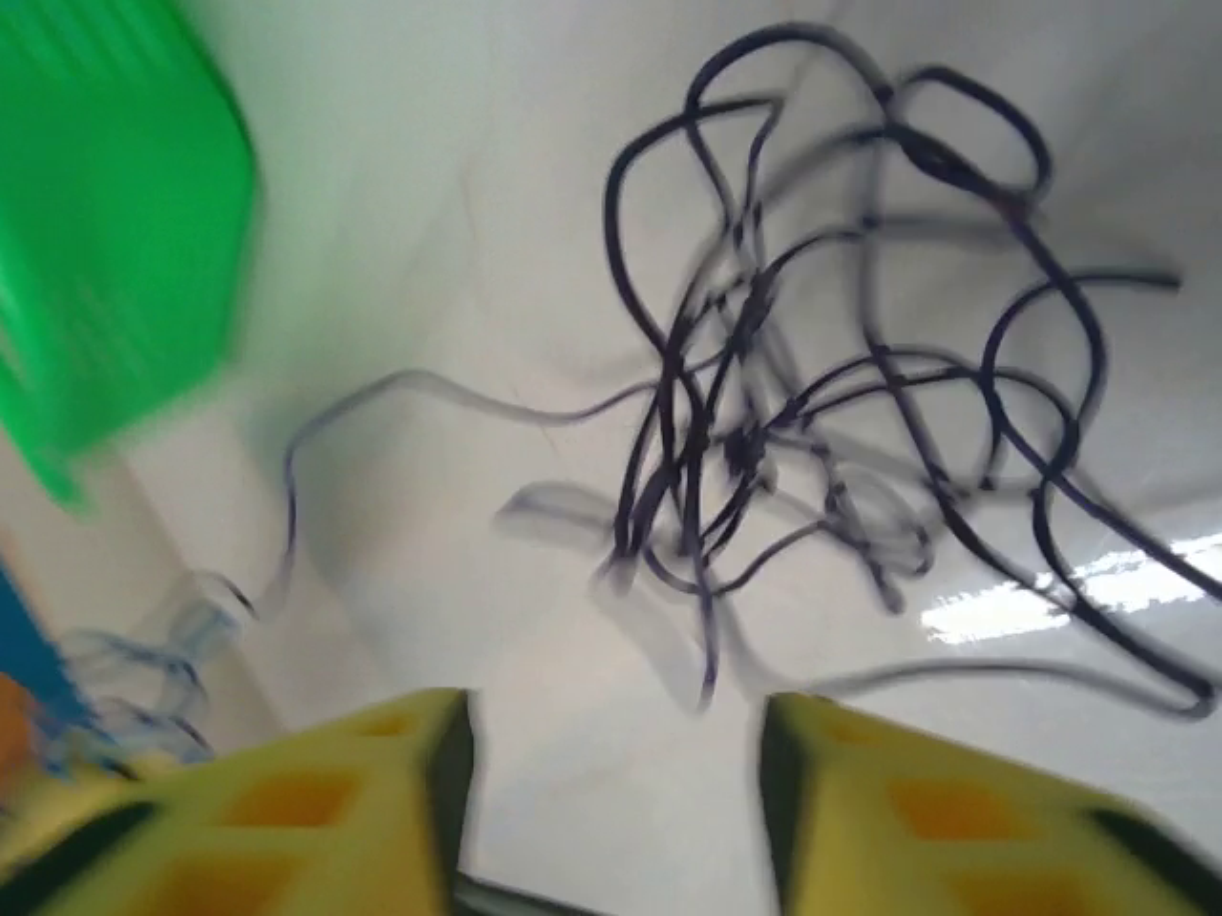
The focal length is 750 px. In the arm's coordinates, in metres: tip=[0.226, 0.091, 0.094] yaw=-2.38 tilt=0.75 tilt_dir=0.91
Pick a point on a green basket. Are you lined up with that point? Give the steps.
Green basket: at (128, 161)
Where the gripper would land, going straight down: (910, 464)
Offset right in the image ≈ -0.247 m
Offset up in the image ≈ 0.031 m
Image right, in the arm's axes = (cos(yaw), sin(yaw)) = (cos(-2.38), sin(-2.38)) = (-0.724, -0.690)
Image up, in the arm's axes = (-sin(yaw), cos(yaw)) = (0.690, -0.724)
Move = offset right × image right + offset up × image up = -0.247 × (-0.724, -0.690) + 0.031 × (0.690, -0.724) = (0.200, 0.148) m
New position = tip + move = (0.226, 0.091) + (0.200, 0.148) = (0.426, 0.239) m
Distance to move = √(0.200² + 0.148²) = 0.249 m
Lined up (within 0.02 m)? 0.249 ≥ 0.02, so no
